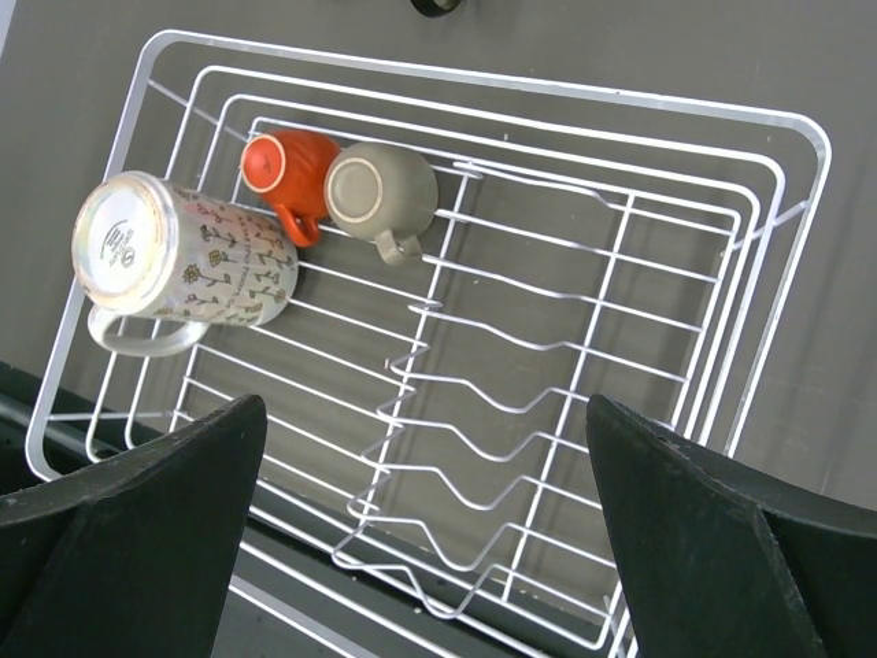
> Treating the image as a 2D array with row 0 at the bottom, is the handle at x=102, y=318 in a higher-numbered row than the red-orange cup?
No
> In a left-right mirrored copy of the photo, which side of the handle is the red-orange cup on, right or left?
Left
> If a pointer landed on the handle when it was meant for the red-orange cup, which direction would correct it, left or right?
Right
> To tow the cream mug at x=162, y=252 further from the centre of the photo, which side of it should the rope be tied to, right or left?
Left
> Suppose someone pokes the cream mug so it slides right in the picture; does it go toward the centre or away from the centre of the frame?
Toward the centre
